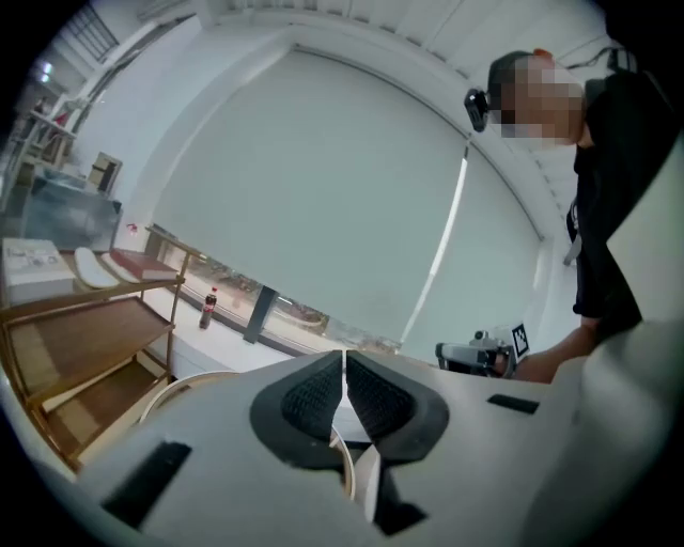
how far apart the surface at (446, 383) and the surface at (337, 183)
About 92.2 centimeters
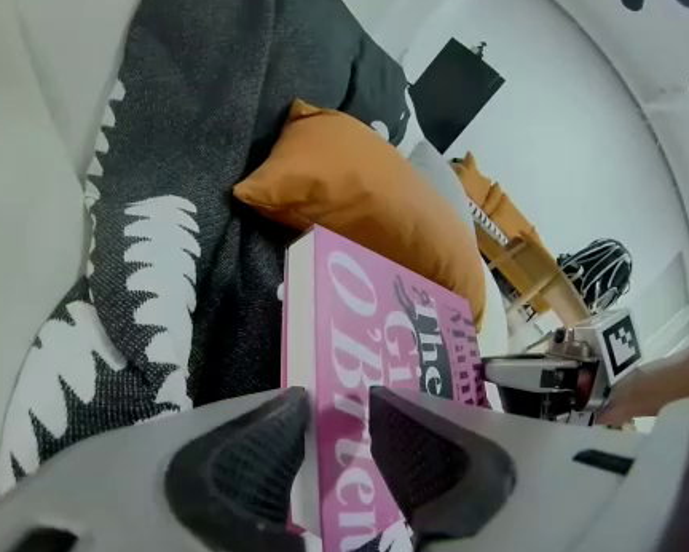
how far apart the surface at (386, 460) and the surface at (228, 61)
About 30.1 centimeters
